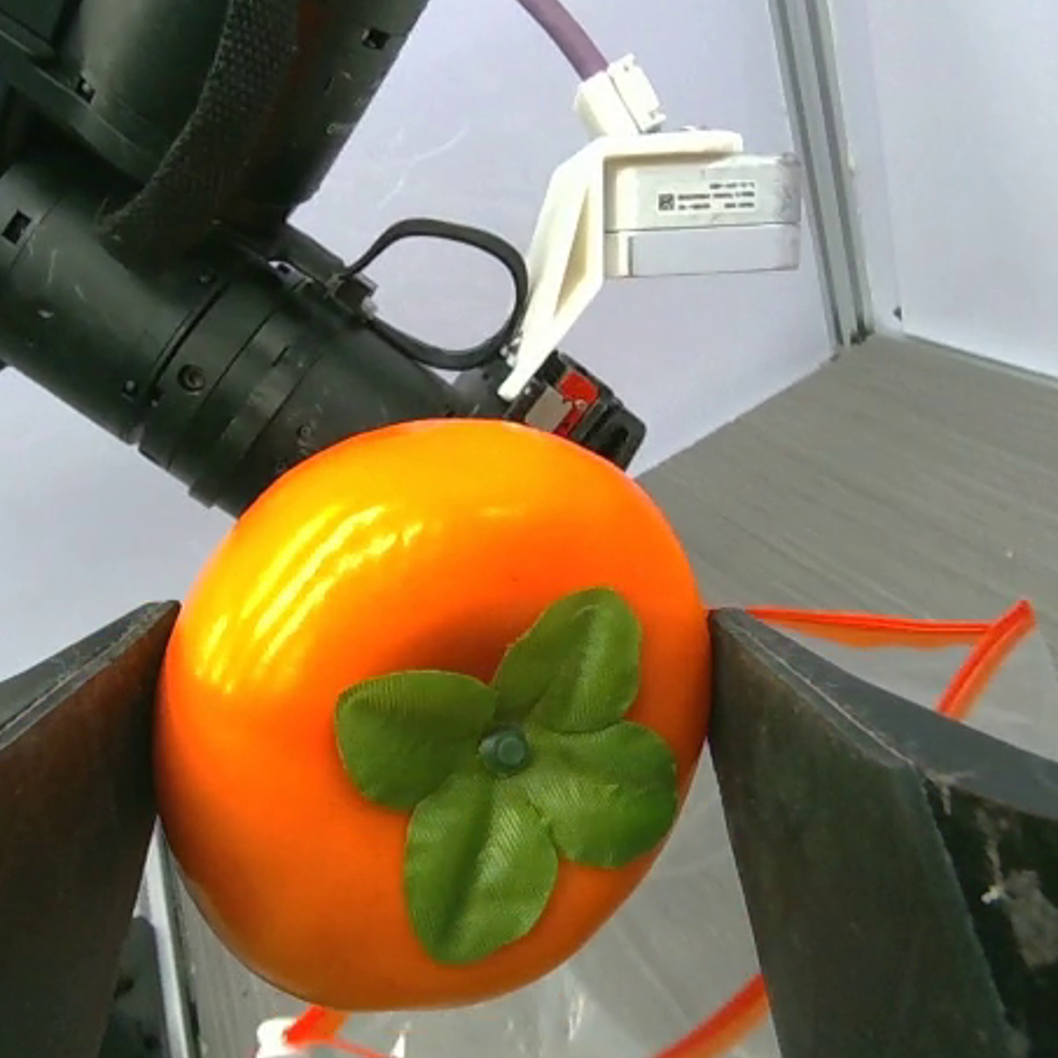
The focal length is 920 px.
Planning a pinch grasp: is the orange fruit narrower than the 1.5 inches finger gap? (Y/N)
N
